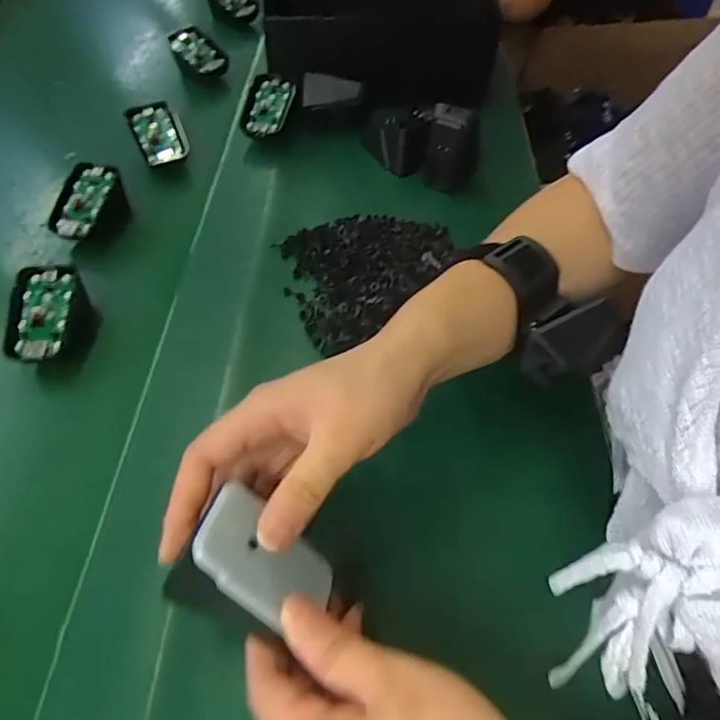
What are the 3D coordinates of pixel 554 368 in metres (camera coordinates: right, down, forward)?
(0.104, 0.005, 0.289)

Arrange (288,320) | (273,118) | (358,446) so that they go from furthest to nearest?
(273,118), (288,320), (358,446)

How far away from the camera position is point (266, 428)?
249 mm

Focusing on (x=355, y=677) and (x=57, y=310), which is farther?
(x=57, y=310)

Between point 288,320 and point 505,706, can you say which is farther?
point 288,320

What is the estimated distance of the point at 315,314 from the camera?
396 millimetres

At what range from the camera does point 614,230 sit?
311 millimetres

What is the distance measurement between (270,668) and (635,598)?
14.0 centimetres

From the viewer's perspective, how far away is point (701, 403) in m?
0.18

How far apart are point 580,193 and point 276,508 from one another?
0.27m

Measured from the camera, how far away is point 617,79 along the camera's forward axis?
888 millimetres

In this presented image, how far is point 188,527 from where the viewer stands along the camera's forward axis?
0.23 m

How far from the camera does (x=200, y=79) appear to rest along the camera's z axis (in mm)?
590

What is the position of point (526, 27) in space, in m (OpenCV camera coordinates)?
(0.243, -0.484, 0.789)

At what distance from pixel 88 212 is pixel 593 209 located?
37.7 centimetres

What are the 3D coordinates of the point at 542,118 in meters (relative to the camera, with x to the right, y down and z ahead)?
(0.290, -0.384, 0.862)

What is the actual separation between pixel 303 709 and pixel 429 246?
335mm

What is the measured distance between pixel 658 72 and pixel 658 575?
39.29 inches

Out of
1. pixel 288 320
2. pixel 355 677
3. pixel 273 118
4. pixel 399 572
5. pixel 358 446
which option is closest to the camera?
pixel 355 677

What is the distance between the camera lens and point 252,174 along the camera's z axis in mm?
510

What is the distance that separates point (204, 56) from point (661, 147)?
50.1cm

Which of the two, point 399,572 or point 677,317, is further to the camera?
point 399,572

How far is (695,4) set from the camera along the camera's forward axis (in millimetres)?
1149
